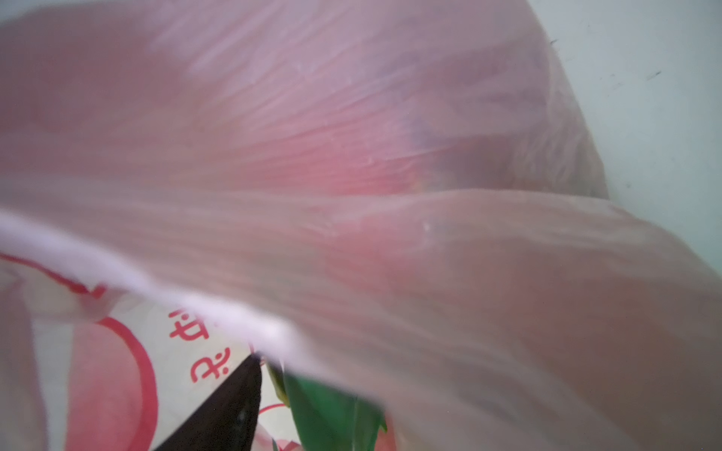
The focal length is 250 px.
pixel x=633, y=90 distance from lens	206 mm
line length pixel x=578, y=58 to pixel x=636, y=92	52 mm
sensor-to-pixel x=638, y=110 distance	203 mm
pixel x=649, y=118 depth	202 mm
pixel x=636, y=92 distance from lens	206 mm
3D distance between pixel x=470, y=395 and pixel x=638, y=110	262 mm
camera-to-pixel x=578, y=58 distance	210 mm
